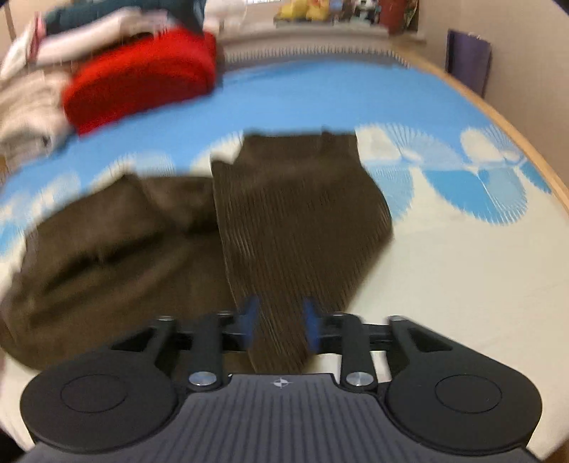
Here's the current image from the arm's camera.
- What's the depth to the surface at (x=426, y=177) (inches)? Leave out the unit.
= 16.8
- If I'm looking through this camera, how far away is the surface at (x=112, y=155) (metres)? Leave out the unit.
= 0.607
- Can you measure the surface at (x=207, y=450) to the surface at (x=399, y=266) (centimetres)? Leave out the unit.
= 33.8
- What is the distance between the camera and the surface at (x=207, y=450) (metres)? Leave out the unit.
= 0.035
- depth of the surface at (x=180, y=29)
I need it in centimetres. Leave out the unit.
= 67.6
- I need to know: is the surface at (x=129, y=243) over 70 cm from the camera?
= Nope
